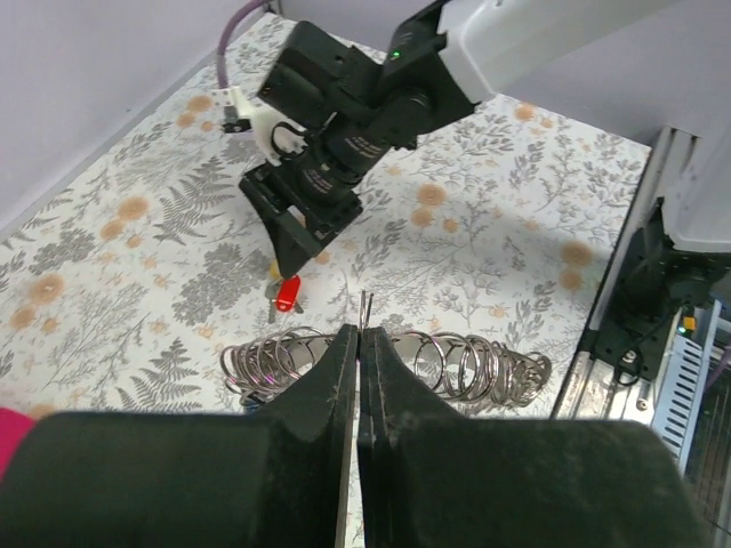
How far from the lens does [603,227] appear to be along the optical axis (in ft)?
1.910

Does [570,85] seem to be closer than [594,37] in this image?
No

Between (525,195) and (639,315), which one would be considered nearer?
(639,315)

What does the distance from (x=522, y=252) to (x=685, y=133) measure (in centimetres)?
35.2

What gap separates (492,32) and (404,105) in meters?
0.074

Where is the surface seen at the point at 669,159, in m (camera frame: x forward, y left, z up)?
(0.636, -0.437, 0.175)

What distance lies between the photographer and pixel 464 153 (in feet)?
2.122

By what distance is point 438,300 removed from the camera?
1.751 feet

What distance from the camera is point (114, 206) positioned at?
1.997ft

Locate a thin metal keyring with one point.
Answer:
[364, 306]

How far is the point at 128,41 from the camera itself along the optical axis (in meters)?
0.650

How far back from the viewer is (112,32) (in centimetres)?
62.4

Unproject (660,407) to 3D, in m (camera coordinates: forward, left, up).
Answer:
(0.469, -0.313, -0.136)

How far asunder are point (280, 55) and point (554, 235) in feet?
1.350

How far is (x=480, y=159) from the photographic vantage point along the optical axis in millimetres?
641

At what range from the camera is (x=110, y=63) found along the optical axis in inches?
25.19

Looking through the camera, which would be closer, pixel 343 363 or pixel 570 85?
pixel 343 363

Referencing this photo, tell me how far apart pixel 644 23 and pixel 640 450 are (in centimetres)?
74.4
